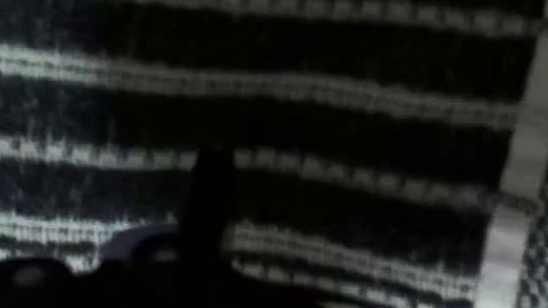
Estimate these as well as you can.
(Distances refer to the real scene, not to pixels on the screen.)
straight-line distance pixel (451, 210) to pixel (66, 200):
0.09 m
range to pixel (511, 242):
0.16 m
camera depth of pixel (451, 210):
0.16 m
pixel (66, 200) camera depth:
0.18 m
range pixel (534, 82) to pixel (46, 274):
0.10 m
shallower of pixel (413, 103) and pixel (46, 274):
pixel (46, 274)
